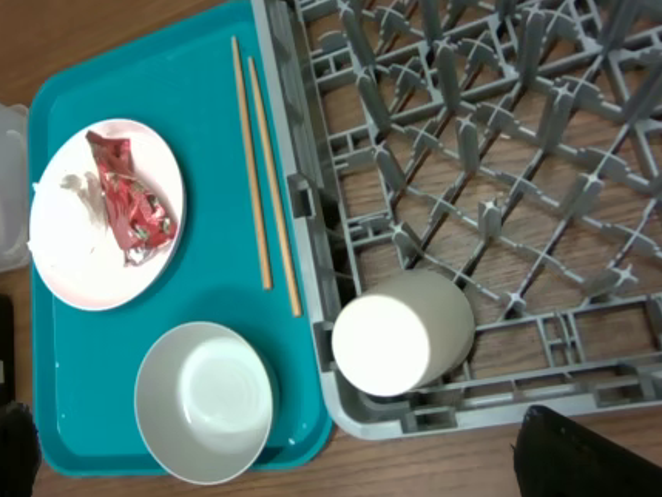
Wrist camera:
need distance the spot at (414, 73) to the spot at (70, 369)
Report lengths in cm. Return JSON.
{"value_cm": 41.3}
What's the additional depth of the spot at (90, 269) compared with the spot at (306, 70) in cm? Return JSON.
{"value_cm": 6.5}
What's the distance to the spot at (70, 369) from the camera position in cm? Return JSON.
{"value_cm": 46.6}
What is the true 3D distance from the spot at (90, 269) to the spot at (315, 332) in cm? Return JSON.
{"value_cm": 28.9}
